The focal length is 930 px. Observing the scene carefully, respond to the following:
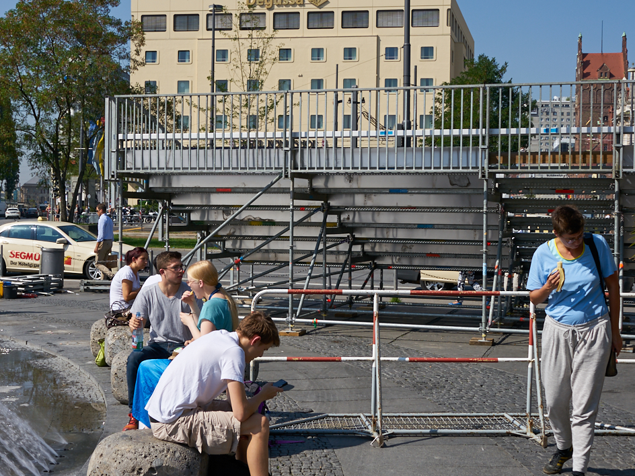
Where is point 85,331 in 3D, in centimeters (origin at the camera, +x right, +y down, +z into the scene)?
(-373, 150, 1486)

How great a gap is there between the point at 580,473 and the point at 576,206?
8341 mm

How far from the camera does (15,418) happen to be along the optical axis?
8778 millimetres

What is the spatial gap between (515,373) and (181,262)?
4.83 metres

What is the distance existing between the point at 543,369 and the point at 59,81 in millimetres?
34394

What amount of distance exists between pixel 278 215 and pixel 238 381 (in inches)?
450

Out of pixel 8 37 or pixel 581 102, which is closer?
pixel 581 102

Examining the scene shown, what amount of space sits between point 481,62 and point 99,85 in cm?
2454

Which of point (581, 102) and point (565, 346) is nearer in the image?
point (565, 346)

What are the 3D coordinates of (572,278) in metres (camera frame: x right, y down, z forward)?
(1.76, 0.28, 6.55)

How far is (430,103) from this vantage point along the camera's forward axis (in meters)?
14.6

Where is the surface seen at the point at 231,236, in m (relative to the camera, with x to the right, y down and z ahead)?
(-1.63, -0.03, 17.41)

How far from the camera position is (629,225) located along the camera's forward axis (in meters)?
14.3

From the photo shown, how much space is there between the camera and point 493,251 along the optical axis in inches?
625

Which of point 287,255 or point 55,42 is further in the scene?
point 55,42

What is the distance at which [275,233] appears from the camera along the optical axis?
1731 cm

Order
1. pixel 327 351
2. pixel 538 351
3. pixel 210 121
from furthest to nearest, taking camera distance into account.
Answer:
pixel 210 121 → pixel 327 351 → pixel 538 351

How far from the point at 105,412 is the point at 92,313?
8340mm

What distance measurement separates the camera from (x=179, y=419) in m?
5.65

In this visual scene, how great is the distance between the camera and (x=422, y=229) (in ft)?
51.2

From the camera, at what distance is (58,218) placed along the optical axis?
51.4 m

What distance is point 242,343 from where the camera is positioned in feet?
19.3

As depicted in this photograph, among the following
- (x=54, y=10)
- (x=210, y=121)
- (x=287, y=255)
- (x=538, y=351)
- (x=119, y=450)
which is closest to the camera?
(x=119, y=450)
